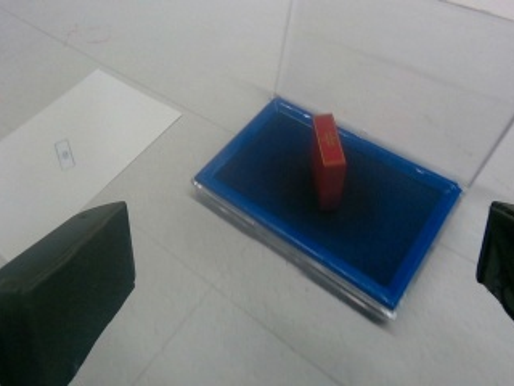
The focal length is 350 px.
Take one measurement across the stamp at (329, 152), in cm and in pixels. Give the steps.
True size ~ 5.1 cm
Opposite edges: (329, 113), (329, 209)
Size in pixels = 209 - 113 = 96 px
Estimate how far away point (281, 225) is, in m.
0.191
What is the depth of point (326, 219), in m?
0.191
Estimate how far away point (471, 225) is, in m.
0.199
